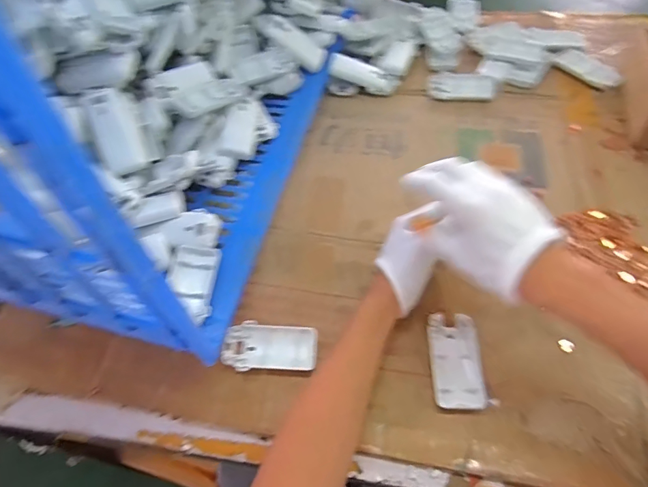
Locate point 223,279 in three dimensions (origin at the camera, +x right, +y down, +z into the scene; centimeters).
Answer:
(-11.1, 4.0, 46.2)

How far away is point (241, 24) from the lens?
60.7 cm

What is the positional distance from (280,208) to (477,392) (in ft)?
1.005

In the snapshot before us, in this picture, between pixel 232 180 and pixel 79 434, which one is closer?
pixel 79 434

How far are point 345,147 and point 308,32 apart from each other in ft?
0.597

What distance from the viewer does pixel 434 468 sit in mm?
391

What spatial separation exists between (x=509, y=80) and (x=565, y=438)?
49.9 centimetres

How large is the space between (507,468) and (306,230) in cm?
32.2

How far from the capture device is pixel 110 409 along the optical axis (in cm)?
42.7

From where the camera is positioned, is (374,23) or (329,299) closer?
(329,299)

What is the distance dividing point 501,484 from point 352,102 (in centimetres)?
52.3

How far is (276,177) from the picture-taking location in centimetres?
55.6

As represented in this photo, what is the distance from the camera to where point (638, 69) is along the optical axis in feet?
1.924

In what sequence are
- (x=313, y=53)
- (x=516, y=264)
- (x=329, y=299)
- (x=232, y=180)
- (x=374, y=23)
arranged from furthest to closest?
(x=374, y=23)
(x=313, y=53)
(x=232, y=180)
(x=329, y=299)
(x=516, y=264)

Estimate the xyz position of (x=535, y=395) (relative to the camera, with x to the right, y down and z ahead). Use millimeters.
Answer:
(206, 149, 416)

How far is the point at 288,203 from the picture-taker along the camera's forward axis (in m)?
0.545

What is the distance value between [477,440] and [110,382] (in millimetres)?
370

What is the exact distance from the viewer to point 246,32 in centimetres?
60.9

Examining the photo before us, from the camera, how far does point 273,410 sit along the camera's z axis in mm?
427

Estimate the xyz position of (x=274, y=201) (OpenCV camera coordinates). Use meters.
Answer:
(-0.064, -0.054, 0.541)

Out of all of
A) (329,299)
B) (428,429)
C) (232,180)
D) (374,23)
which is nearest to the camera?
(428,429)

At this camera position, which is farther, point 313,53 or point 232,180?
point 313,53

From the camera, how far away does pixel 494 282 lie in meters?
0.337
